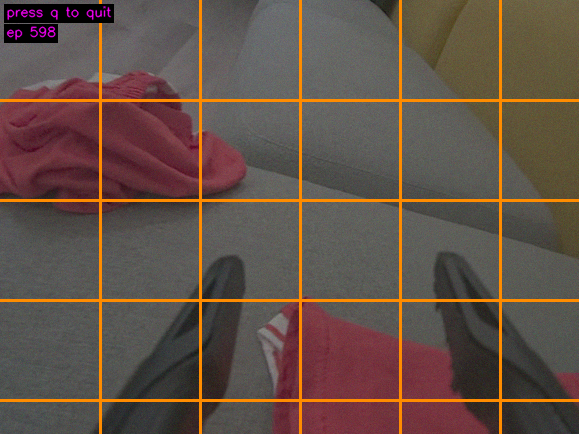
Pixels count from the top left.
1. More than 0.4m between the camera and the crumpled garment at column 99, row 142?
No.
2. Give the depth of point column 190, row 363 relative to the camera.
0.079m.
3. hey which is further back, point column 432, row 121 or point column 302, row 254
Point column 432, row 121.
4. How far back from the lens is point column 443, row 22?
1.638m.
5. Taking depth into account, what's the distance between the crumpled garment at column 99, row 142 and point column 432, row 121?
0.649m.
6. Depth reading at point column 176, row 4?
2.603m.
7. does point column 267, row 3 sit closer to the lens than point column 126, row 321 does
No.
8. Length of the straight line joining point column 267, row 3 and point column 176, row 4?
1.169m.
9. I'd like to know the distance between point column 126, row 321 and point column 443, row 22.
1.668m.
